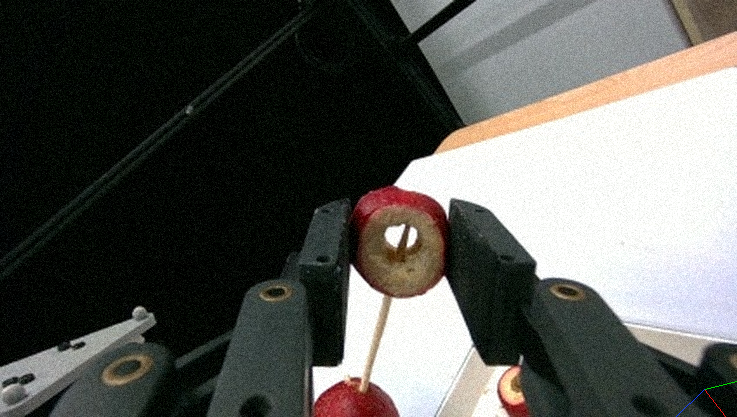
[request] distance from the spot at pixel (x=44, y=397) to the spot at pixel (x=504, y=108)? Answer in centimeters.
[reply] Best guess: 183.3 centimeters.
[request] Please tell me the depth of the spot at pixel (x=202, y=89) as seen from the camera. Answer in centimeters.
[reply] 122.0 centimeters.
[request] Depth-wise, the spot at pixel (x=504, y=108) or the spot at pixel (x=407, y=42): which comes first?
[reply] The spot at pixel (x=407, y=42), by the look of it.
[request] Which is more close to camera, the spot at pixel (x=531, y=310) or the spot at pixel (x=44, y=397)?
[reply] the spot at pixel (x=531, y=310)
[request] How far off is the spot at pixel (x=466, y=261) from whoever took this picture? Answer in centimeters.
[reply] Its depth is about 8.7 centimeters.
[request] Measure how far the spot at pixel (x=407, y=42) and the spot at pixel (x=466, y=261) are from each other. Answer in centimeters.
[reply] The distance is about 147.8 centimeters.
